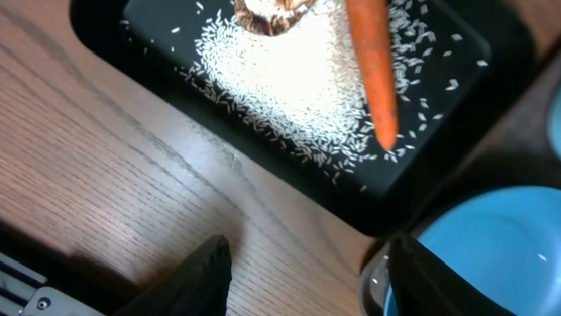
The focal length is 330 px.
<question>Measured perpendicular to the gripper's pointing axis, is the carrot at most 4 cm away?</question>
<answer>nope</answer>
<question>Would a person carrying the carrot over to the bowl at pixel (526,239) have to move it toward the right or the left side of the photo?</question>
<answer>right</answer>
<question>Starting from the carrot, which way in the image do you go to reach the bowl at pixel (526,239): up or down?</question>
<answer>down</answer>
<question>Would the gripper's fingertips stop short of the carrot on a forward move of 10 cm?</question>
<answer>yep</answer>
